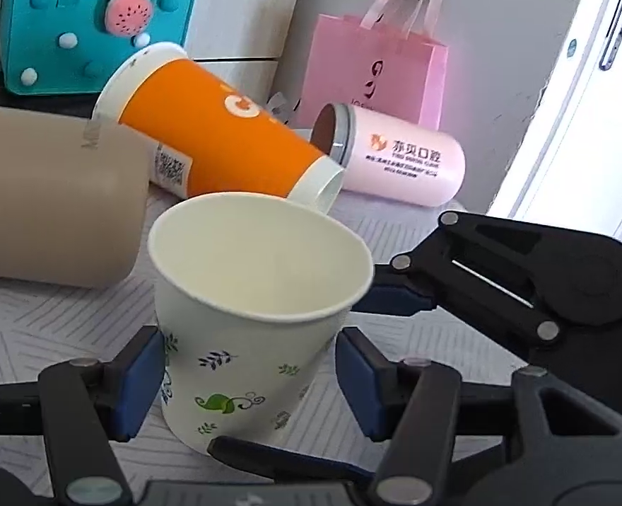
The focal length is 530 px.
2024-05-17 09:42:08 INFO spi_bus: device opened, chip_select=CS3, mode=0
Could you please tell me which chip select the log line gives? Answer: Chip select CS3
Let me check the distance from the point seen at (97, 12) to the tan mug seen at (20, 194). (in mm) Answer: 615 millimetres
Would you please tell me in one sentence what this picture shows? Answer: A black gripper is positioned around a white cup with a leafy print on a patterned surface, with other cups or containers lying on their sides and a pink bag behind them.
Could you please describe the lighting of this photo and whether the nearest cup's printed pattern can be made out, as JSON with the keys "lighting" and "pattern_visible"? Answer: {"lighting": "bright", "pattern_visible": true}
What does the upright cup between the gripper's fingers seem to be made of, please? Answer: It seems to be made of paper.
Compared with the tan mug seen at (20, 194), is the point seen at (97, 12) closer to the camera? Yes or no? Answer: No
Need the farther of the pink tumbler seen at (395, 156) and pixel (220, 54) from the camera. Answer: Pixel (220, 54)
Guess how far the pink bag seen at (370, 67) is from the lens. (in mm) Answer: 1009 millimetres
